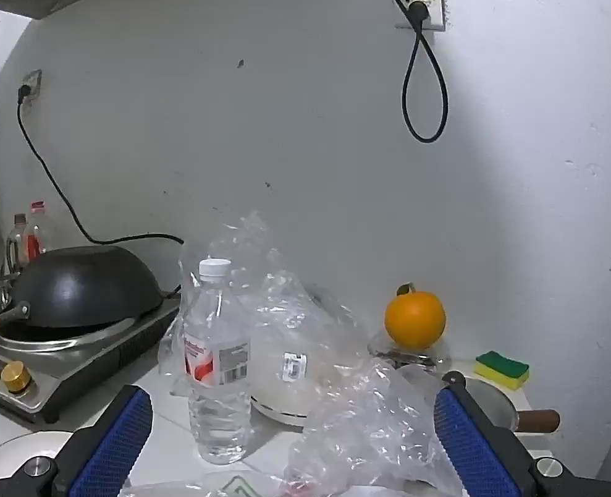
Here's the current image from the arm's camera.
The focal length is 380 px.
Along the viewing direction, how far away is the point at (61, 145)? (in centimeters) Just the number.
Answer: 80.5
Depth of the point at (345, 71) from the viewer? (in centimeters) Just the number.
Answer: 61.9
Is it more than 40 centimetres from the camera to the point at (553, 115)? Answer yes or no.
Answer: yes
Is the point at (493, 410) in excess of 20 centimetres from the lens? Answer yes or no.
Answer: yes
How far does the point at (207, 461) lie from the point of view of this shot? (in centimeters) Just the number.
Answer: 37.5
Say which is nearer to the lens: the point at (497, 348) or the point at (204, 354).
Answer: point at (204, 354)
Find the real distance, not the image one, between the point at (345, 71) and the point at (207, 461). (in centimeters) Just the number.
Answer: 63.3
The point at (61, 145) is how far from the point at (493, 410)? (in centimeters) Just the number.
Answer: 105.2
